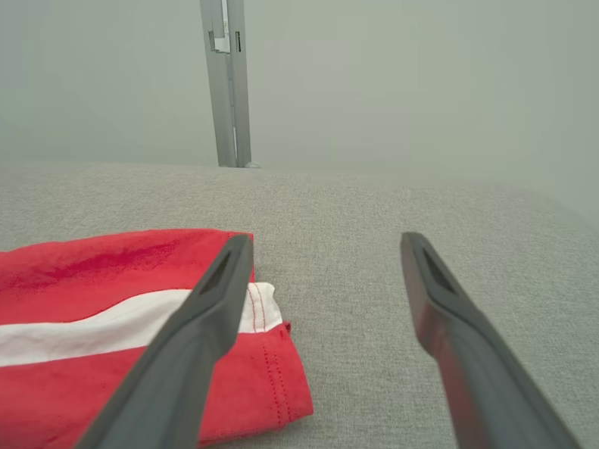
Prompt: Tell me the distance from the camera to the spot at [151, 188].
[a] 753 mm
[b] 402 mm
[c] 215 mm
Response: [b] 402 mm

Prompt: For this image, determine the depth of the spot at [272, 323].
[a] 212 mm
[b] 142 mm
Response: [a] 212 mm

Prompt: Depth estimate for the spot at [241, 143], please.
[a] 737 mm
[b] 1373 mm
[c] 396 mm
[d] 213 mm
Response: [a] 737 mm

